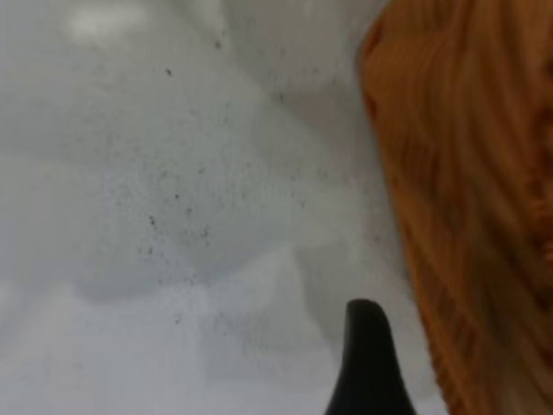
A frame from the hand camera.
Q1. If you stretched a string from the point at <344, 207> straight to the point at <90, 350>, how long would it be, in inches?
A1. about 3.9 in

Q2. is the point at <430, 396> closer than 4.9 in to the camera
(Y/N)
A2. N

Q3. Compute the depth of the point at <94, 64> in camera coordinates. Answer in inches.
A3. about 6.2 in

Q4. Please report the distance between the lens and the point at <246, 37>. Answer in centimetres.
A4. about 17.0 cm

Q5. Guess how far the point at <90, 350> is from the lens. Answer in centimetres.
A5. about 19.0 cm

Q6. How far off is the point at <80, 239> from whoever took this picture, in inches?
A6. about 6.9 in

